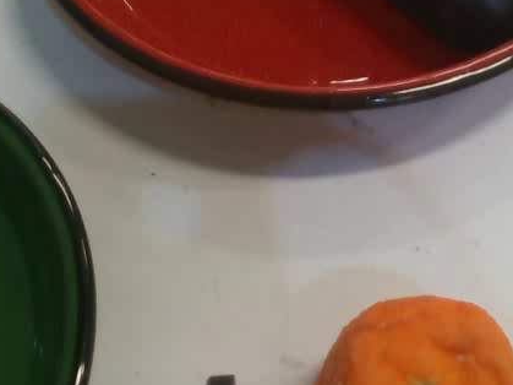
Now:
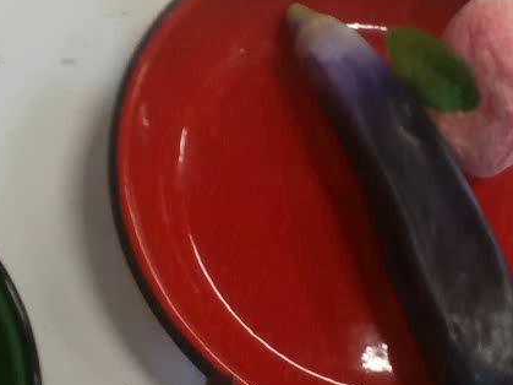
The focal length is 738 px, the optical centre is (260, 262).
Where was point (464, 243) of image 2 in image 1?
out of view
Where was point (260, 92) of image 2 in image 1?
out of view
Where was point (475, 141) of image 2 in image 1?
out of view
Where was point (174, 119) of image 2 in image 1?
out of view
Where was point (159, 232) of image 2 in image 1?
[110, 14]
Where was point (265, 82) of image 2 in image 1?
out of view
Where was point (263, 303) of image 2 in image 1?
[245, 48]
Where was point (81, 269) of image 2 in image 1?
[55, 93]
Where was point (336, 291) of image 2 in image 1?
[311, 10]
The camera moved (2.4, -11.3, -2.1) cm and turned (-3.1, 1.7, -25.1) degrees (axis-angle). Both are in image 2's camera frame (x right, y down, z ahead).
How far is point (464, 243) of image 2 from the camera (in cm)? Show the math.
In image 1: out of view, so can't triangulate
Depth by eye ≈ 29.8 cm
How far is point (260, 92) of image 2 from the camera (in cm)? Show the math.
In image 1: out of view, so can't triangulate
Depth by eye ≈ 34.4 cm
